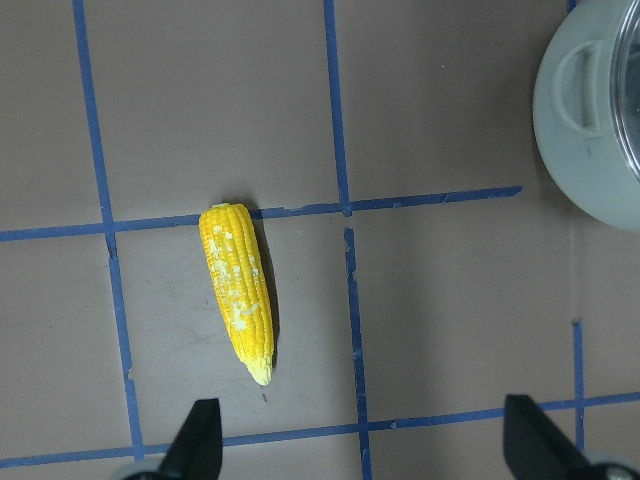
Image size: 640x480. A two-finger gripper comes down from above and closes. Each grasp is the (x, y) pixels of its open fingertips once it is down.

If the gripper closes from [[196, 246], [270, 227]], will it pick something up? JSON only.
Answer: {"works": false, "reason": "off_balance"}

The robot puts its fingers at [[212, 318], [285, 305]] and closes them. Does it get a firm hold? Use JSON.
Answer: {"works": true}

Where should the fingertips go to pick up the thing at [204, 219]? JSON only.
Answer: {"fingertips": [[209, 301], [278, 287]]}

